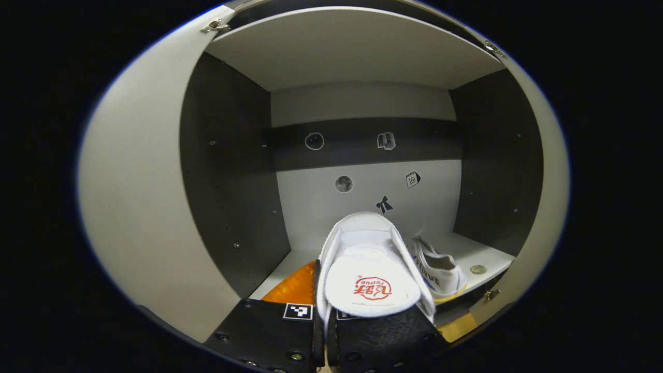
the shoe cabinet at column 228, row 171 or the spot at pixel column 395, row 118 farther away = the spot at pixel column 395, row 118
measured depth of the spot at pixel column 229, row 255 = 15.9 centimeters
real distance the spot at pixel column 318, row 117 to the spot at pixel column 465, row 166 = 38.7 centimeters
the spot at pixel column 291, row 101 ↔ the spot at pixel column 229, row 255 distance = 36.3 centimeters
